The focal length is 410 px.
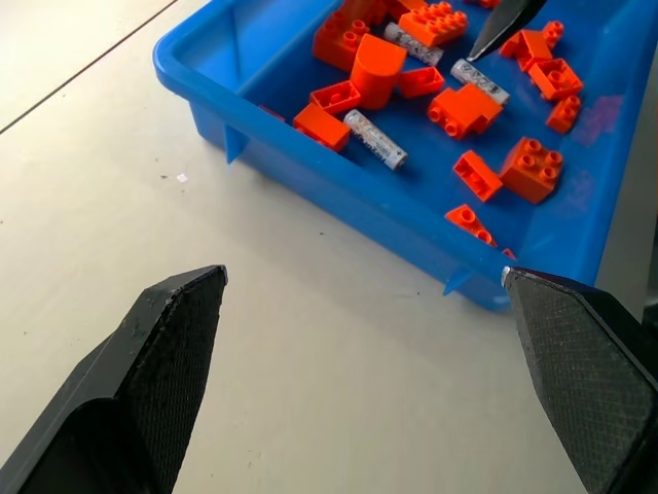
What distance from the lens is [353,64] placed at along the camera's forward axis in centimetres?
26.8

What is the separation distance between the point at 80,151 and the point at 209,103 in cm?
9.0

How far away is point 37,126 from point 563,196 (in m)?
0.298

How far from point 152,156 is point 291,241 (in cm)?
9.3

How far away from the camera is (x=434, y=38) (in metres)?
0.275

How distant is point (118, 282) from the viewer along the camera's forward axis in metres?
0.192

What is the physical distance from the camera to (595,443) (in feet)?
0.216

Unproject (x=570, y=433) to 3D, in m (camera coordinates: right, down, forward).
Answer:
(0.045, 0.034, 0.074)

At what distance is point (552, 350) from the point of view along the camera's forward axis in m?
0.080

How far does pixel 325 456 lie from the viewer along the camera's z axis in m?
0.177

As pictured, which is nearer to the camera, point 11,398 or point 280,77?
point 11,398

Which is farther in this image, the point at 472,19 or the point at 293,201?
the point at 472,19

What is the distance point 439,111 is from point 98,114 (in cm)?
20.6

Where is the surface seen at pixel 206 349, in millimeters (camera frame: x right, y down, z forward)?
(-26, 21, 86)

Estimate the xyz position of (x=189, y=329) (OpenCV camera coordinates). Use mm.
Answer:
(-27, 15, 78)

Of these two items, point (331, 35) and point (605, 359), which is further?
point (331, 35)

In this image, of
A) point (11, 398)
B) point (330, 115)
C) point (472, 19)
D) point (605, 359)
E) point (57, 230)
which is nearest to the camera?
point (605, 359)

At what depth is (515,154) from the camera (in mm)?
248

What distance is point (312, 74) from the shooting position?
0.882 ft

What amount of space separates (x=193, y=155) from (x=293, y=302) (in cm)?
10.5

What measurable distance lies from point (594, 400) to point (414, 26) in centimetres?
27.6

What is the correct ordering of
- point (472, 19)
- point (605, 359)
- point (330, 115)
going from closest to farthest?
point (605, 359)
point (330, 115)
point (472, 19)

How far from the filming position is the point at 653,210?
0.897 ft
